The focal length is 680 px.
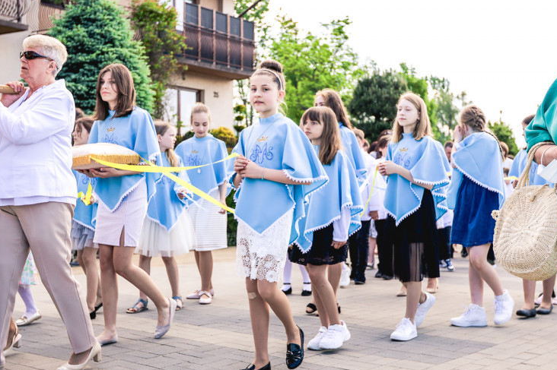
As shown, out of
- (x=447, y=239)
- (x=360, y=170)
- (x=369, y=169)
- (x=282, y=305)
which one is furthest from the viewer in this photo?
(x=447, y=239)

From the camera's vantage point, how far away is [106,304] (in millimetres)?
5905

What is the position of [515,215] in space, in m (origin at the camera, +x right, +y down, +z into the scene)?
(1.17, 0.15, 3.46)

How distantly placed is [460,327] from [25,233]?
14.8ft

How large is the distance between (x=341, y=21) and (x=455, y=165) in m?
31.8

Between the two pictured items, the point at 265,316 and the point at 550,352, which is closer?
the point at 265,316

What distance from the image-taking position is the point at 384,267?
7.05m

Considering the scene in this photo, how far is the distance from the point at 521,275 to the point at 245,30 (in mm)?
24937

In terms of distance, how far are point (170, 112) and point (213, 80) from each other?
383cm

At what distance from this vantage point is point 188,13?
2440 cm

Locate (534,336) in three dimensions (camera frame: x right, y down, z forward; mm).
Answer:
(2434, 1439, 6729)

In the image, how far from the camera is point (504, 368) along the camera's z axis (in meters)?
5.42

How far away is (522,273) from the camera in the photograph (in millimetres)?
3358

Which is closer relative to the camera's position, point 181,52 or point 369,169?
point 369,169

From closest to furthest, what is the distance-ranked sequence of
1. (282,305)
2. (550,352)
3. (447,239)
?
(282,305)
(550,352)
(447,239)

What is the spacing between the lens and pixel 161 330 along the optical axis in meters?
6.15

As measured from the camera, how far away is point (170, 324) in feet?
20.8

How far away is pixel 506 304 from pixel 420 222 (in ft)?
4.83

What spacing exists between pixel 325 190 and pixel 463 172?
6.76 feet

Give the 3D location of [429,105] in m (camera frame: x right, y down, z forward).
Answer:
(14.10, -7.42, 64.64)

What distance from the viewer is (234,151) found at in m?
5.28

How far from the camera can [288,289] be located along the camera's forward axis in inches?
358

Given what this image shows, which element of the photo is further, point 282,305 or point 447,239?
point 447,239
